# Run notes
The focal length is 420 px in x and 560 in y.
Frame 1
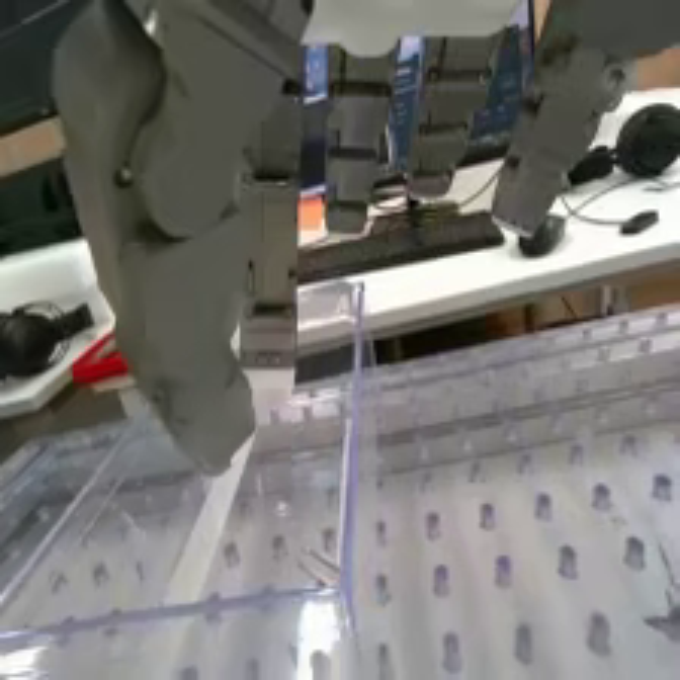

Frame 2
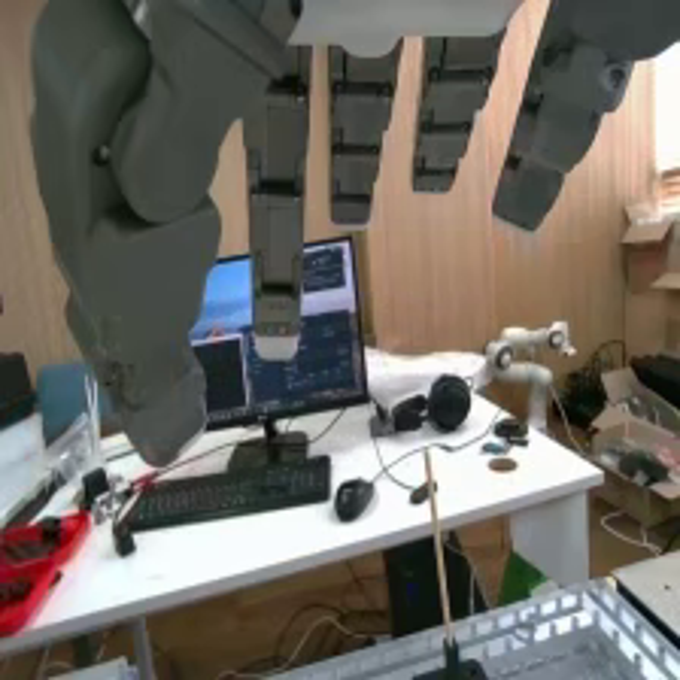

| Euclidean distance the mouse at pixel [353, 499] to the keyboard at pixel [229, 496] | 28.0 cm |
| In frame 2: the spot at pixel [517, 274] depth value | 278.5 cm |
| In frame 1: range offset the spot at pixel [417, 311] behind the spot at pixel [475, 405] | 32.5 cm |
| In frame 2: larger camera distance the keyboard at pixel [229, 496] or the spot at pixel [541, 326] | The spot at pixel [541, 326] |
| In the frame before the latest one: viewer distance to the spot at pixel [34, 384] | 70.4 cm |
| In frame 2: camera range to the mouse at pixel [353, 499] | 77.0 cm |
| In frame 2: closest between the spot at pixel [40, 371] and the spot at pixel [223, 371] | The spot at pixel [223, 371] |
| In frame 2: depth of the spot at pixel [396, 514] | 75.6 cm |
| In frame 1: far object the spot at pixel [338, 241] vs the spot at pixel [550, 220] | The spot at pixel [338, 241] |
